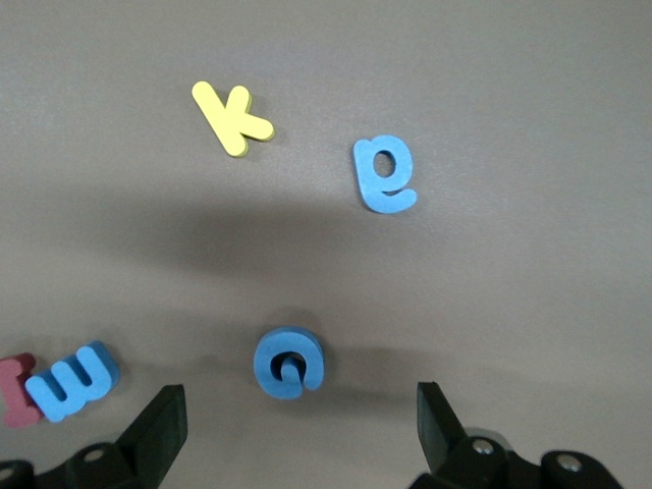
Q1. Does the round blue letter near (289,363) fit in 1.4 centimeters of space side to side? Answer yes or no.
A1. No

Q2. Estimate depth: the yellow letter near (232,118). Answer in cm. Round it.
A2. 16 centimeters

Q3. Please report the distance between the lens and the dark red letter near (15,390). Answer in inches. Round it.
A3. 7 inches

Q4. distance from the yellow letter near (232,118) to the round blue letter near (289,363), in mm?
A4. 109 millimeters

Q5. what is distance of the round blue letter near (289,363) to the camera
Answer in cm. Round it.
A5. 18 centimeters

